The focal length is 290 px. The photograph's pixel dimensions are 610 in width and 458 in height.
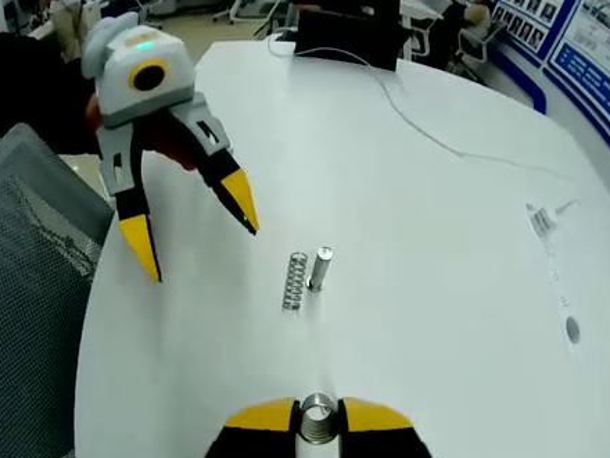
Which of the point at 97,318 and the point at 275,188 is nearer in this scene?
the point at 97,318

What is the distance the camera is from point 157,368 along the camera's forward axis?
0.205 metres

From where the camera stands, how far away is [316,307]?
0.253m

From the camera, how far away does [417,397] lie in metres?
0.212

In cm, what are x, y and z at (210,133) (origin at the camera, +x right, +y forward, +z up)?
(-7.6, 21.9, 7.8)

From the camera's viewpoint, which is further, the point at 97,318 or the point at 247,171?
the point at 247,171

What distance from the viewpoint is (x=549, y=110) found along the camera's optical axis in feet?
5.514

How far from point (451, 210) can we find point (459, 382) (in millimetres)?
214

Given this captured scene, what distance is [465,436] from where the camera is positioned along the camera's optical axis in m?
0.189

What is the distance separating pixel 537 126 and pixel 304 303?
827mm

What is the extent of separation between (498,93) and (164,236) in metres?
0.911

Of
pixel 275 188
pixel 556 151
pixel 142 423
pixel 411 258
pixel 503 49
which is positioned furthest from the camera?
pixel 503 49

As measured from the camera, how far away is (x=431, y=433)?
19.2 centimetres

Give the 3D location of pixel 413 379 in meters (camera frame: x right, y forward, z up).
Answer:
(0.097, 0.222, -0.132)

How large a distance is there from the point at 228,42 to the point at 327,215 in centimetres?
57.4

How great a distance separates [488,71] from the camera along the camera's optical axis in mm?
2412

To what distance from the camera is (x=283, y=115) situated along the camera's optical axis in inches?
16.27

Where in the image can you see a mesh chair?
(4, 321)
